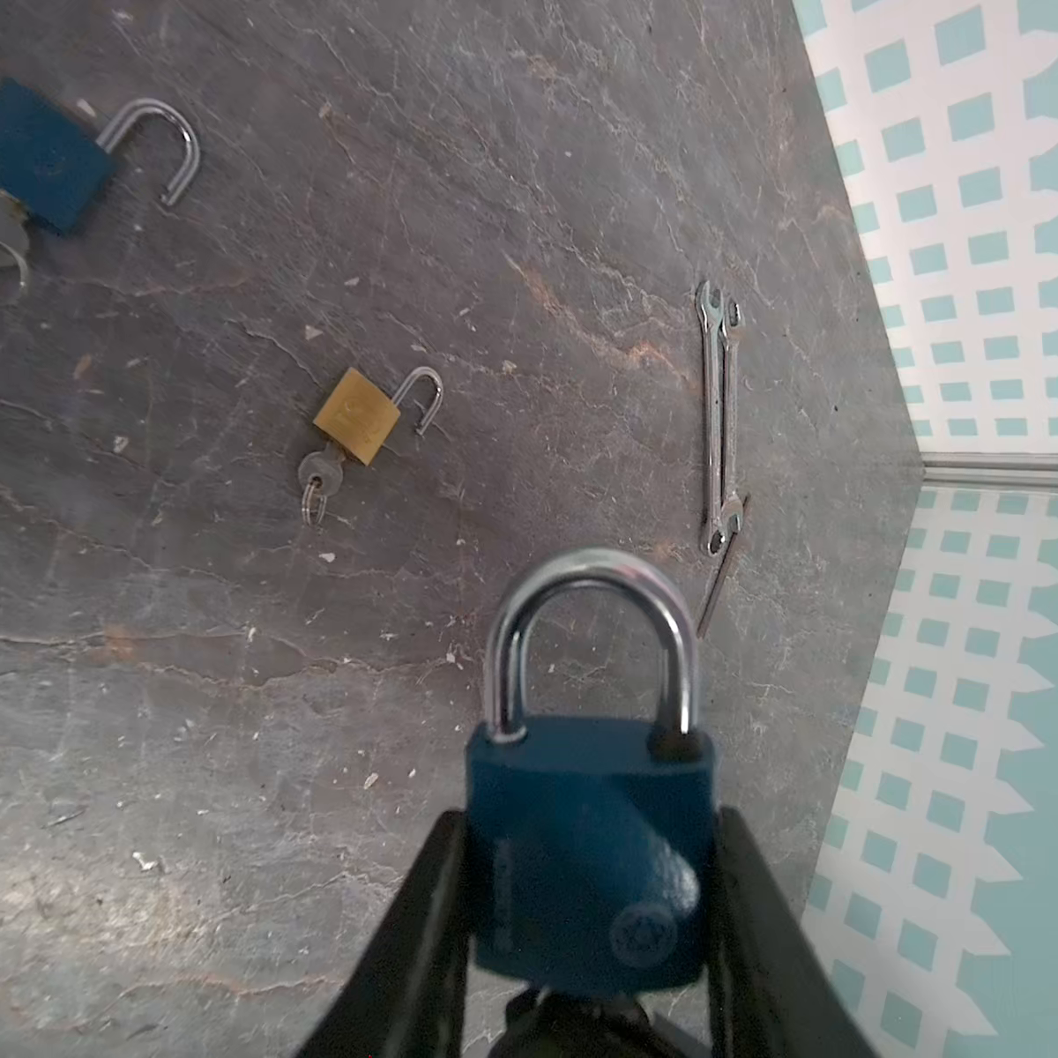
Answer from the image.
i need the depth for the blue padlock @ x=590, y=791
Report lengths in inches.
3.3 in
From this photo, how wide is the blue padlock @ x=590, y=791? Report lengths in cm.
3.6 cm
